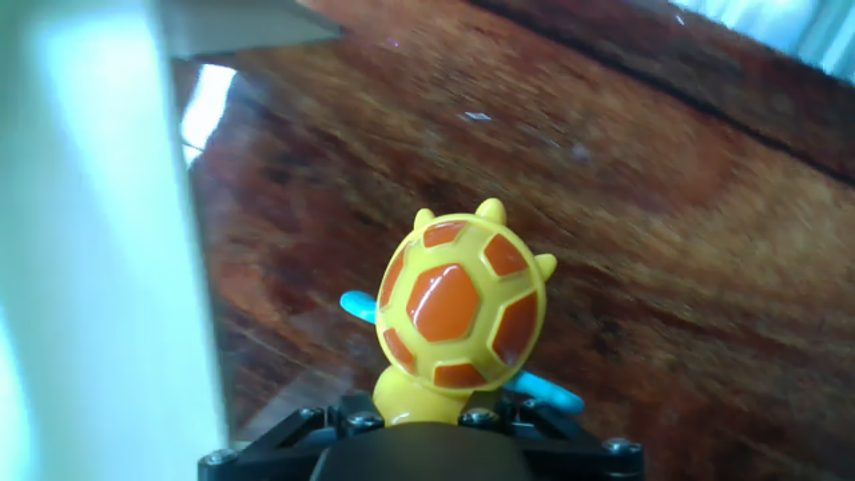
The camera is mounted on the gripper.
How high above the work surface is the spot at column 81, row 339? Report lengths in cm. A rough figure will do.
26
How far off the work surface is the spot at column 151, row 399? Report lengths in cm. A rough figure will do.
26
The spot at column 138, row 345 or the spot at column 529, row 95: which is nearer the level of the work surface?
spot at column 529, row 95
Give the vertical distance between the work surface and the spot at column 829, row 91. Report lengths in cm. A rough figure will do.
0
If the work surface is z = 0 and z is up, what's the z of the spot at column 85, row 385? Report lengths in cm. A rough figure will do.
26
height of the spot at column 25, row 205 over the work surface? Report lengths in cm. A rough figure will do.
26
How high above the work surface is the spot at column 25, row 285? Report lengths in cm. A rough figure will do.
26
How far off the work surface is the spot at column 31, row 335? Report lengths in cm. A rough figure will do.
26
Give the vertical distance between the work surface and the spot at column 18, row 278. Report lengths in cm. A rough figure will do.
26
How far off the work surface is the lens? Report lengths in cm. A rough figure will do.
52
